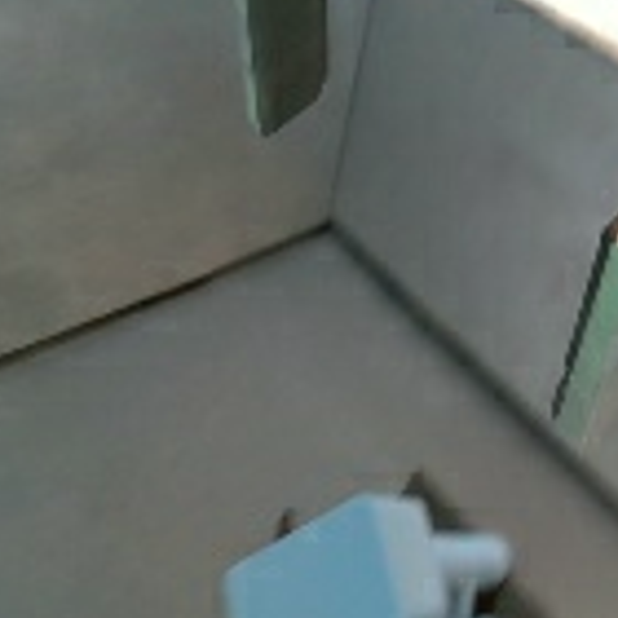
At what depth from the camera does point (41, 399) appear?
16.56 inches

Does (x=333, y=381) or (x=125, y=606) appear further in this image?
(x=333, y=381)

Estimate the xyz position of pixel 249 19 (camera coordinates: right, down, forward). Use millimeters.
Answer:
(-12, -46, 153)

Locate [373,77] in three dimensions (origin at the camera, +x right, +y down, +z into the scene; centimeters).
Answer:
(5.5, -14.6, 59.2)

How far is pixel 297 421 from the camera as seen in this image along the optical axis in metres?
0.438

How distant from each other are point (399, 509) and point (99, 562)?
192mm

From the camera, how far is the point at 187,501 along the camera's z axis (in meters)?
0.388

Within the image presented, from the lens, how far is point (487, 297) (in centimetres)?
49.6

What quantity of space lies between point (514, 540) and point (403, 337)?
0.491 ft

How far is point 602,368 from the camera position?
0.111m

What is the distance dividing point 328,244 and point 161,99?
15.4 centimetres

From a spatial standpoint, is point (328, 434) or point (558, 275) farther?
point (558, 275)

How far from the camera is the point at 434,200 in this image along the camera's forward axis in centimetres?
53.5

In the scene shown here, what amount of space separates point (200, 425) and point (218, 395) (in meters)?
0.024

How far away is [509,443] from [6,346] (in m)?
0.319

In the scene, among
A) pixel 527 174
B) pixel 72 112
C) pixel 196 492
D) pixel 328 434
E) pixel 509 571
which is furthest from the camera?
pixel 527 174

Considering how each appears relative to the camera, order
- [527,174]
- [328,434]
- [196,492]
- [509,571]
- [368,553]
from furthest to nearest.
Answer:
[527,174] > [328,434] > [196,492] > [509,571] > [368,553]

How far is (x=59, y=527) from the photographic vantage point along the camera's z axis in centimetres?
36.7

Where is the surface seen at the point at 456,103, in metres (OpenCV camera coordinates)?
(0.118, -0.122, 0.547)

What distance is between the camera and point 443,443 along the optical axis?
443 mm

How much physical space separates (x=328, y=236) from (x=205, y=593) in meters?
0.280

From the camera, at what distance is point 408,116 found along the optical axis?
1.853 ft

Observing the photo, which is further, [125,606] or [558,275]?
[558,275]
